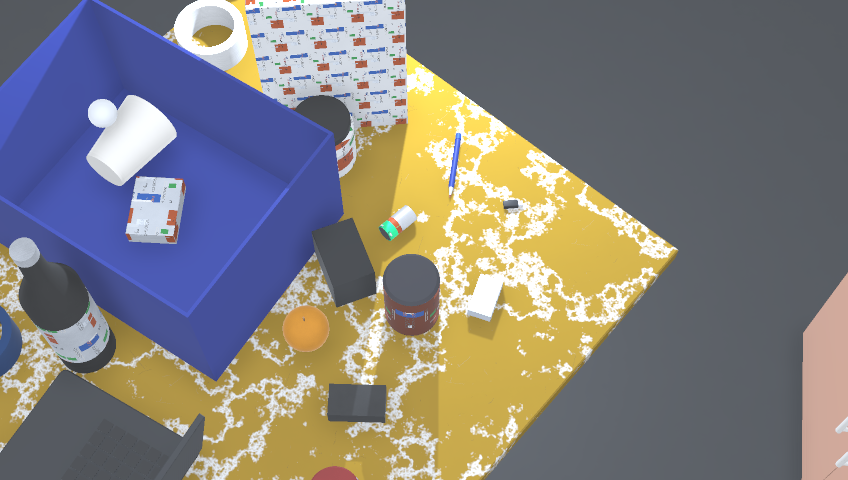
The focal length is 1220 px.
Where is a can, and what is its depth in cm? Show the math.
Location: (411, 294)
Opposite edges: (384, 295), (439, 295)
Span in the image = 439 - 384 = 55 px
Physical span: about 7.0 cm
Depth = focal length * physical span / span in the image = 1220 * 7.0 / 55 = 155.3 cm
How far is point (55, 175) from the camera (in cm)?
176.5
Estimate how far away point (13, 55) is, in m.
2.854
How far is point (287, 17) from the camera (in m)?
1.552
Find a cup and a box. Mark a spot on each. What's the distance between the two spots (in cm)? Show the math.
Cup: pixel (130, 140), depth: about 170.1 cm
Box: pixel (156, 210), depth: about 170.9 cm
Difference across the image: about 10.3 cm
Depth difference = 170.9 - 170.1 = 0.8 cm
Straight-line distance = sqrt(difference across the image^2 + depth difference^2) = sqrt(10.3^2 + 0.8^2) = 10.3 cm
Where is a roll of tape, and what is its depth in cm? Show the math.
Location: (208, 17)
Opposite edges: (181, 11), (246, 48)
Span in the image = sqrt((246 - 181)^2 + (48 - 11)^2) = 75 px
Physical span: about 11.1 cm
Depth = focal length * physical span / span in the image = 1220 * 11.1 / 75 = 180.6 cm
